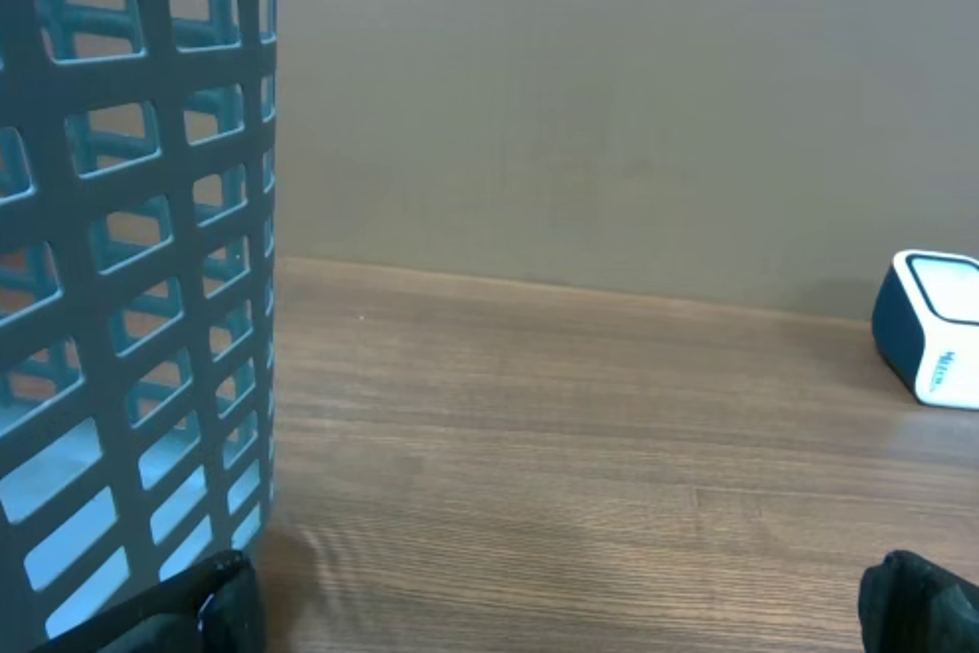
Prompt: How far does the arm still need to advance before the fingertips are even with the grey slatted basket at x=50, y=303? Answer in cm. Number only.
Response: 5.5

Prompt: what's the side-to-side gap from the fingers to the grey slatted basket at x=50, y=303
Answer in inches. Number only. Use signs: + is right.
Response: -4.3

